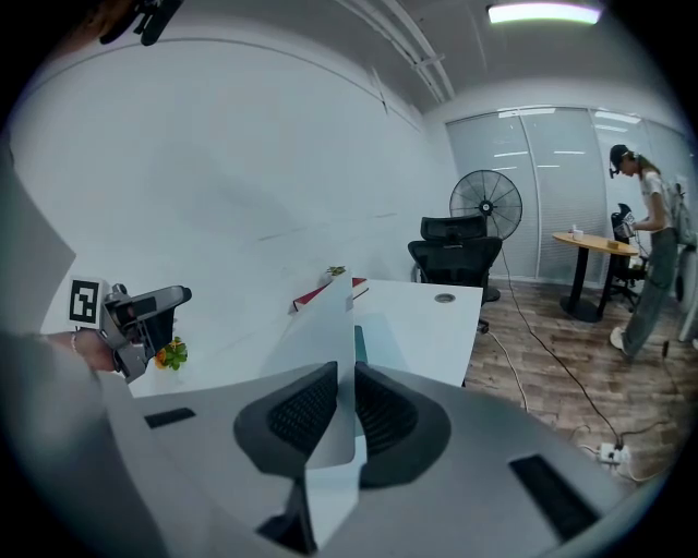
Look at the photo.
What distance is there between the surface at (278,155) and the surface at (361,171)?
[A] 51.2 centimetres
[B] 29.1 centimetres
[A]
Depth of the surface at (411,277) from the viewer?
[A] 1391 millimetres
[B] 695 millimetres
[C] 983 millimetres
[A]
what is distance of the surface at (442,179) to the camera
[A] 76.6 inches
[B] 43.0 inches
[A]
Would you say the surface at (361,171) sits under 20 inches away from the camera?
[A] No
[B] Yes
[A]
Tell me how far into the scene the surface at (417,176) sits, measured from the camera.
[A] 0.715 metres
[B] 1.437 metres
[B]
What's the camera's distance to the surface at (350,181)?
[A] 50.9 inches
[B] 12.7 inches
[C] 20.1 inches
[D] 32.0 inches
[D]
